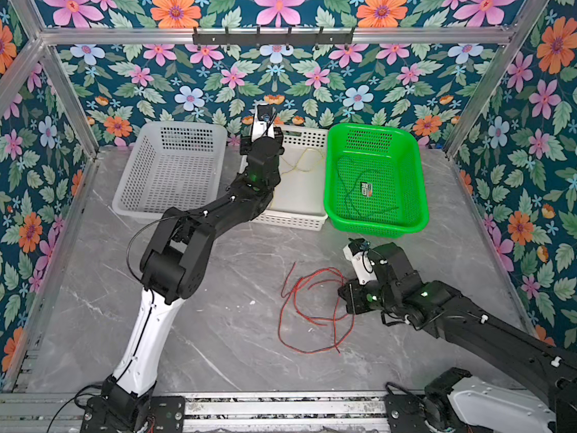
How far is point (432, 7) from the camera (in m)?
0.906
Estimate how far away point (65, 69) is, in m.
1.034
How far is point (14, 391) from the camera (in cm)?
80.3
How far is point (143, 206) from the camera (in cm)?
106.8
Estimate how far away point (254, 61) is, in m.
1.024
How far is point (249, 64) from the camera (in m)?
1.030
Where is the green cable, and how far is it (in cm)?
(348, 195), 109.4 cm
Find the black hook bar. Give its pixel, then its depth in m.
(289, 38), 0.932 m
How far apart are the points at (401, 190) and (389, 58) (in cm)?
37.6
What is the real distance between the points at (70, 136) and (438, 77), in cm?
109.8
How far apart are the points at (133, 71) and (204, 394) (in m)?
0.824
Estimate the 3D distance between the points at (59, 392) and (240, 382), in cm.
37.8
